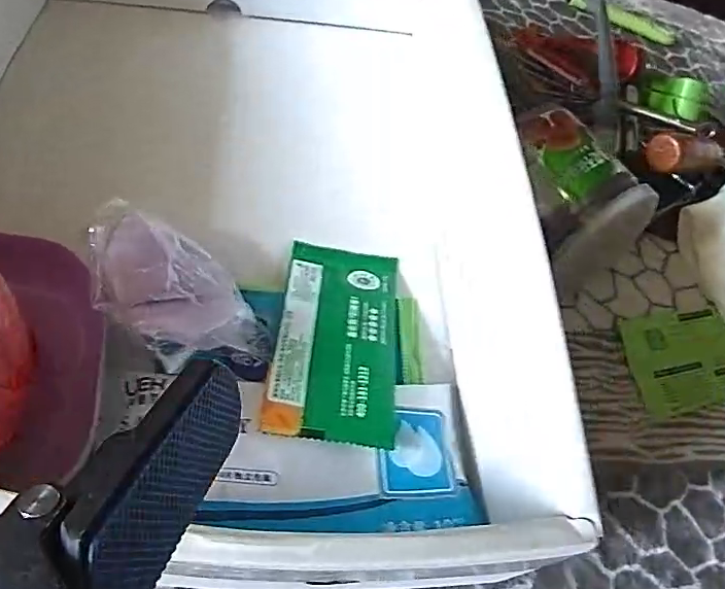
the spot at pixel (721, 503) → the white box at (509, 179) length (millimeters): 229
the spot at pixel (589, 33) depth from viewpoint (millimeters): 567
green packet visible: True.
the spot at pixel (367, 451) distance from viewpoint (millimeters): 275
